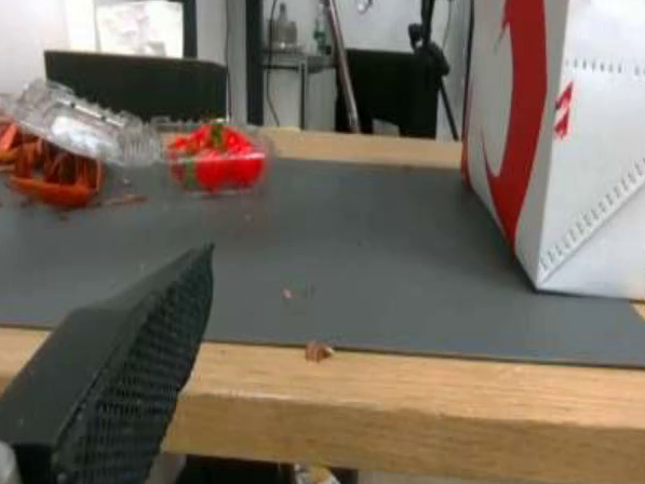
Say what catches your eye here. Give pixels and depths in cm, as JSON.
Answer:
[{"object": "mat", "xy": [351, 281], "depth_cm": 29.5}]

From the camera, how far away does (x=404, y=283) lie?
29.1 centimetres

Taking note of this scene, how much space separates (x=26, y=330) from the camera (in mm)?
252

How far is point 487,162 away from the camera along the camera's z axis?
379 mm

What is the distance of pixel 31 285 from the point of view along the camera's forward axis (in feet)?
0.954

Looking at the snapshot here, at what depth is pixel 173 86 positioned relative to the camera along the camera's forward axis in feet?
2.527

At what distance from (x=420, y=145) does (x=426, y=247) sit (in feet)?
1.401

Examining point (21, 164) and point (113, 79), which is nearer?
point (21, 164)

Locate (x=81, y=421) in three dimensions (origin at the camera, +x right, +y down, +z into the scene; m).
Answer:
(-0.033, 0.019, 0.077)

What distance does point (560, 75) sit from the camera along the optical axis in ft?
0.843

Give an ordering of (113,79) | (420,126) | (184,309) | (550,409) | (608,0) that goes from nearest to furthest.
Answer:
(184,309) < (550,409) < (608,0) < (113,79) < (420,126)

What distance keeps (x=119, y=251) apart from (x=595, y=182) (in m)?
0.279

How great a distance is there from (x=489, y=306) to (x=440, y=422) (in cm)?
9.0

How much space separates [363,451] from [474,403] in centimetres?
4.4

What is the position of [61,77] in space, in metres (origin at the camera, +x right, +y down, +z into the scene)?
(-0.361, -0.173, 0.779)

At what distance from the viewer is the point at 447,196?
0.468 metres

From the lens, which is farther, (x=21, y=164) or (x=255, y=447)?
(x=21, y=164)

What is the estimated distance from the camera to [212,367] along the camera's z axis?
0.718 feet
